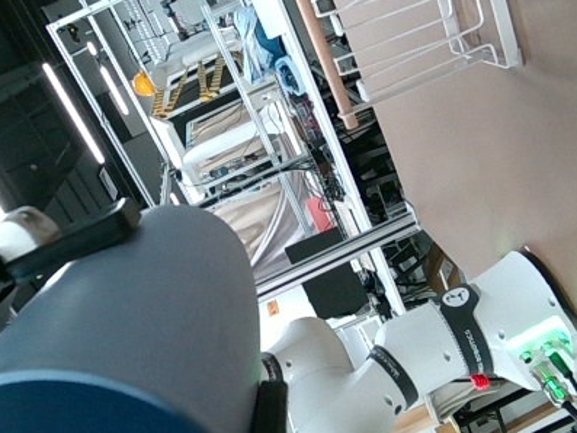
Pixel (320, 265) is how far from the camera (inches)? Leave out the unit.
61.1
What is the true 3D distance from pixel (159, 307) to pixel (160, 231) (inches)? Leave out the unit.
1.6
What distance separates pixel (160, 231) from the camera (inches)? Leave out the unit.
6.8
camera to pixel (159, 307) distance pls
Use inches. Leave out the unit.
5.4
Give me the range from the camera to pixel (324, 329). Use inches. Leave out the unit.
30.5
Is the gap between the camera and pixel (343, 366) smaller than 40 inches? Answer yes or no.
Yes
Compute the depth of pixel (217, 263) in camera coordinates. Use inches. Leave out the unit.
6.6
